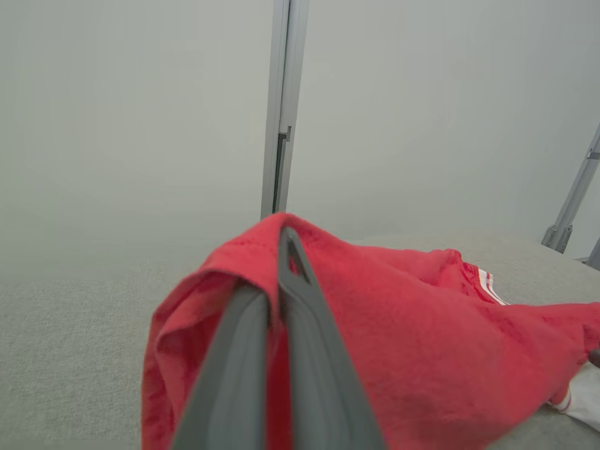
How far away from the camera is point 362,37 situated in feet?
2.18

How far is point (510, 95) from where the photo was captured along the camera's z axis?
2.885 ft

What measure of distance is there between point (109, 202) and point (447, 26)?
87.7 centimetres

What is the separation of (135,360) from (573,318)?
39.5cm

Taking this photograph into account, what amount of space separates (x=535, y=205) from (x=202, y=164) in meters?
1.19

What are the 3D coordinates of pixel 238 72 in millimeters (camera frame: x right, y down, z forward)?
(-127, -313, 609)

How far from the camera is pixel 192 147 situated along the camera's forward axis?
635mm

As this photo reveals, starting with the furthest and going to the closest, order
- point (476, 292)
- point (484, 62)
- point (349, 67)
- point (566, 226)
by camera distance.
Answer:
point (566, 226) → point (484, 62) → point (349, 67) → point (476, 292)

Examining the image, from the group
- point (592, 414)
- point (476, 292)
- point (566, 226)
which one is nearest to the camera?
point (592, 414)

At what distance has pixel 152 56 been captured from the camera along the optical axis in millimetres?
543

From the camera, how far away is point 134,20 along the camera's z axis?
0.51 m

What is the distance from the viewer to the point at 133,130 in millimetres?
582

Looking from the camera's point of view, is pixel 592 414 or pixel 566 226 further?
pixel 566 226

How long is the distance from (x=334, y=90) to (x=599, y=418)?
666 mm

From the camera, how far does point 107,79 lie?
0.53 m

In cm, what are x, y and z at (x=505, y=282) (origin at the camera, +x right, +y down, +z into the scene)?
(27.8, 7.8, 42.3)

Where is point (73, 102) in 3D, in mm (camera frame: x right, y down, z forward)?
(-421, -229, 526)

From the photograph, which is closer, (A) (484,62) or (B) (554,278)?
(B) (554,278)

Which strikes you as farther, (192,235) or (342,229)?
(342,229)

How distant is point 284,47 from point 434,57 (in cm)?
38.7

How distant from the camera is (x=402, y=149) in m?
0.82

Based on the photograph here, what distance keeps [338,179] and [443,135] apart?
1.076 feet

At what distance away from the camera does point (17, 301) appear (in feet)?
0.98
